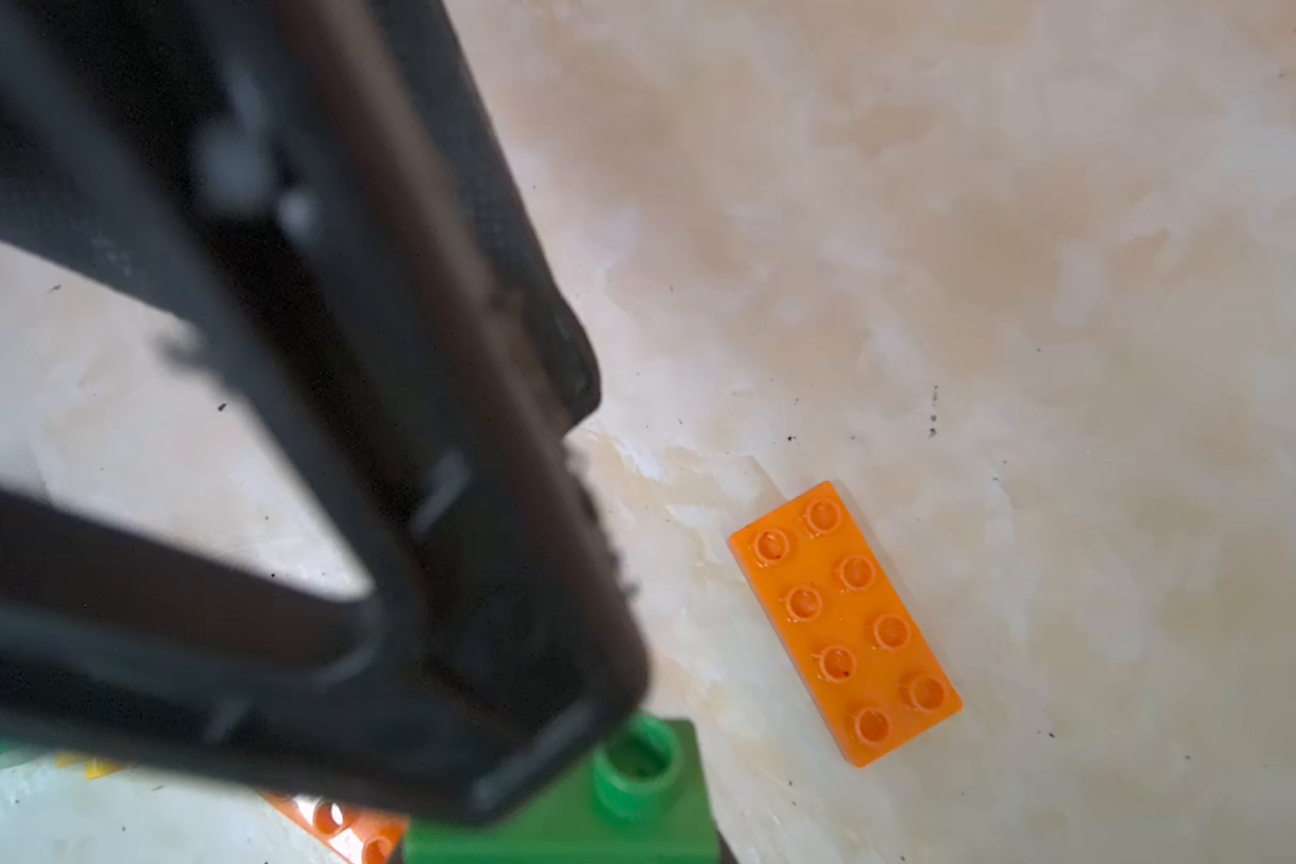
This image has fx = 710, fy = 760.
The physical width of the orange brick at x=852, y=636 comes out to 0.032 meters.
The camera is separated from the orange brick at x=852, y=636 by 0.190 meters.
